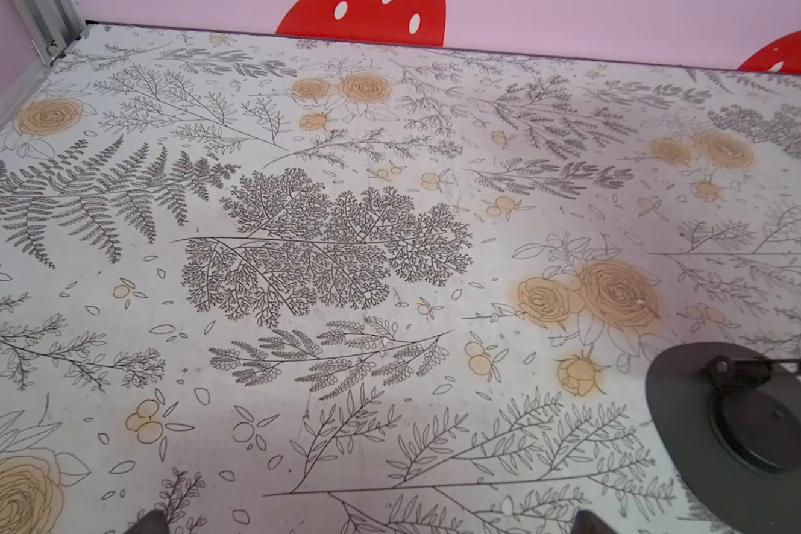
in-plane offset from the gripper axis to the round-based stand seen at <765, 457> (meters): 0.154 right, then 0.037 down
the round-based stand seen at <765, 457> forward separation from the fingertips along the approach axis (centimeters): 5.3
